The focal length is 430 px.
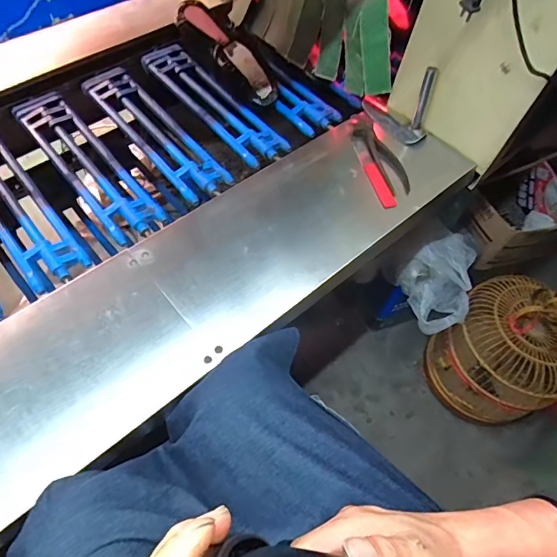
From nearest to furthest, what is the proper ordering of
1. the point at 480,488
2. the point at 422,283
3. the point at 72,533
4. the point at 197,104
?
the point at 72,533
the point at 197,104
the point at 422,283
the point at 480,488

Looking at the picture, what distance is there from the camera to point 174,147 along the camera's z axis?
809 mm

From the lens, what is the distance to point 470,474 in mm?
1282

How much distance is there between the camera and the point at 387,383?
137.3 centimetres

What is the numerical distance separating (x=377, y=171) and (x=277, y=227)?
0.221 m

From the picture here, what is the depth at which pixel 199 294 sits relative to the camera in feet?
2.006

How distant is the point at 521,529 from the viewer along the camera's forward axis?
12.11 inches

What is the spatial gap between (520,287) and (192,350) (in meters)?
0.990

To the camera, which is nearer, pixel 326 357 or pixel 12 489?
pixel 12 489

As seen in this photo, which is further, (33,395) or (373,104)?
(373,104)

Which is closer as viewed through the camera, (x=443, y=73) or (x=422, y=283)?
(x=443, y=73)

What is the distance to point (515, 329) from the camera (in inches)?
43.05

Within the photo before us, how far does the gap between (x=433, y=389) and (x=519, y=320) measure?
1.150 feet

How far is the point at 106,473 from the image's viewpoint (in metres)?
0.468

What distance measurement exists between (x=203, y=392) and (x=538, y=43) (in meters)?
0.693

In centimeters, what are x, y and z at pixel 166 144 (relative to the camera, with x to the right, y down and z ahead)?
(-21.6, -25.7, 81.9)

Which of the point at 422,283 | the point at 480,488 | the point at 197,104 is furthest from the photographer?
the point at 480,488

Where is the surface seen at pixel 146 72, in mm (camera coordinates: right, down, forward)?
(-292, -457, 949)

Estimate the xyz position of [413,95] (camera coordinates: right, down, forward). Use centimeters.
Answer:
(24.6, -33.4, 79.0)

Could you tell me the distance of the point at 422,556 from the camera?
0.856 feet

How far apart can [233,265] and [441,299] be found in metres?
0.648

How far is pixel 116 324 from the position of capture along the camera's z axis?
22.76 inches

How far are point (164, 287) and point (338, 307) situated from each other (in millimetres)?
942
